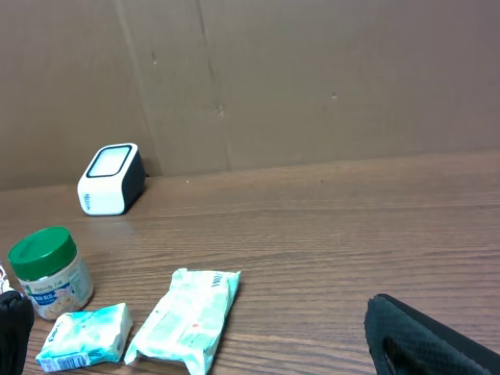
Query: Could you tell me the side and height adjustment to line the gripper up with the longer teal wipes pack at (x=189, y=315)? (Unit: mm) Format: JSON Use signs: + is right and down.
Result: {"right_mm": -16, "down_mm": 168}
Query: The green-lidded jar at (x=49, y=273), left of the hand or right of it? Format: JSON
Result: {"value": "left"}
Query: what correction lines the end effector up with the small teal packet at (x=85, y=335)? horizontal and vertical
(Unit: mm) Format: JSON Positive means right and down.
Result: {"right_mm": -109, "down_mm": 178}
Query: How far ahead, along the approach direction, is the longer teal wipes pack at (x=189, y=315) from the gripper fingers? (Unit: mm) Format: JSON
Result: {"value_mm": 163}
